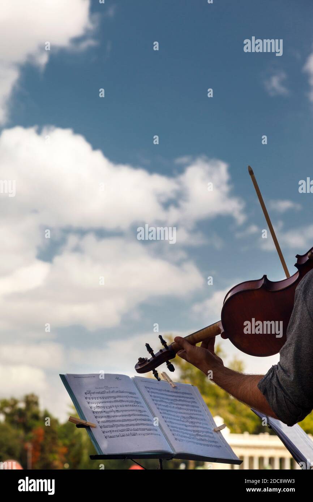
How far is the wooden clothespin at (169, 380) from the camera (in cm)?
322.9
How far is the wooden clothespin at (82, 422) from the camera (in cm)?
260.4
